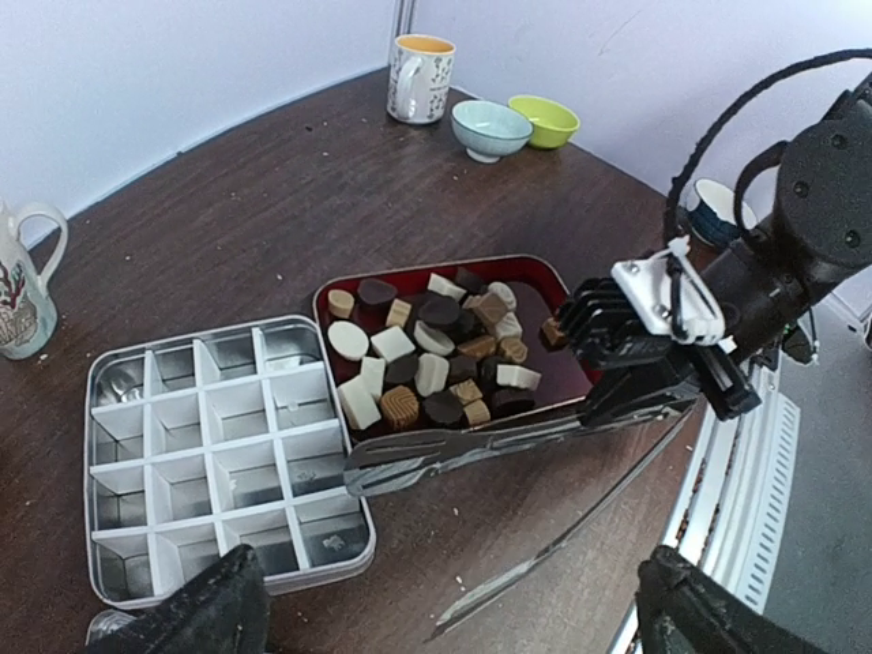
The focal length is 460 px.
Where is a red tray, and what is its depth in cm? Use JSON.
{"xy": [537, 285], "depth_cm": 46.4}
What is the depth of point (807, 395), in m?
0.444
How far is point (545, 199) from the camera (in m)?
0.567
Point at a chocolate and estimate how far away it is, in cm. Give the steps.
Pixel: (443, 409)
Endpoints: (427, 419), (459, 403)
Size in the image = √((459 - 427)² + (419 - 403)²) = 36 px
Physical size ≈ 2.8 cm
Distance from the camera = focal length · physical size / size in the image = 460 · 2.8 / 36 = 35.8 cm
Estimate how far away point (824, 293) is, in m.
0.176
